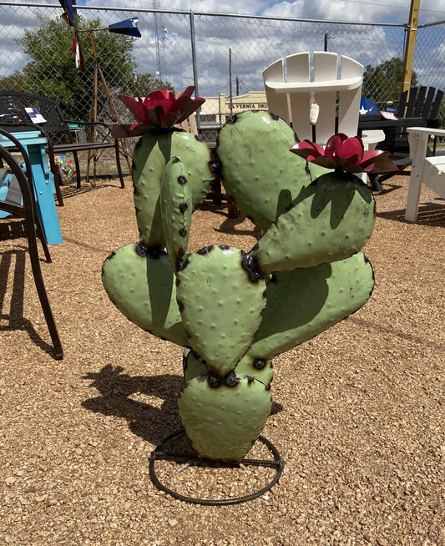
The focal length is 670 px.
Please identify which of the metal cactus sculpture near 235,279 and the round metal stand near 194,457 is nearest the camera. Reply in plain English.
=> Between the metal cactus sculpture near 235,279 and the round metal stand near 194,457, the lens is nearest to the metal cactus sculpture.
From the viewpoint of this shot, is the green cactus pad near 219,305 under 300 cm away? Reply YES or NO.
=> YES
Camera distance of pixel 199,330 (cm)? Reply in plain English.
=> Relative to the camera, pixel 199,330 sits at a depth of 159 cm.
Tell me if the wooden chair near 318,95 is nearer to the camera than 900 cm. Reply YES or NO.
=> YES
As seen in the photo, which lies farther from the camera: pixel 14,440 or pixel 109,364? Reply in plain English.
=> For pixel 14,440 versus pixel 109,364, the deeper object is pixel 109,364.
